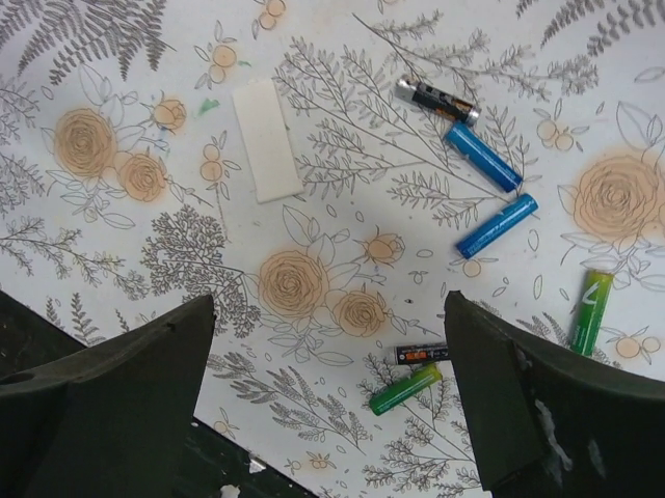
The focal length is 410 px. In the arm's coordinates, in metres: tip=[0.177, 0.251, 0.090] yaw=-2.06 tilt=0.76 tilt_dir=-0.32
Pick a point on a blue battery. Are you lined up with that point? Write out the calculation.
Blue battery: at (525, 204)
Going straight down, the gripper lands at: (353, 271)
Gap right in the image ≈ 0.084 m
Gap up in the image ≈ 0.036 m
Image right, in the arm's axes = (cos(yaw), sin(yaw)) = (cos(-2.06), sin(-2.06)) = (-0.470, -0.883)
Image up, in the arm's axes = (-sin(yaw), cos(yaw)) = (0.883, -0.470)
Move = gap right · image right + gap up · image up = 0.084 · (-0.470, -0.883) + 0.036 · (0.883, -0.470) = (-0.008, -0.091) m
Target = tip + move = (0.177, 0.251) + (-0.008, -0.091) = (0.169, 0.160) m
Distance to move = √((-0.008)² + (-0.091)²) = 0.091 m
Lined up (within 0.02 m)? 0.091 ≥ 0.02, so no
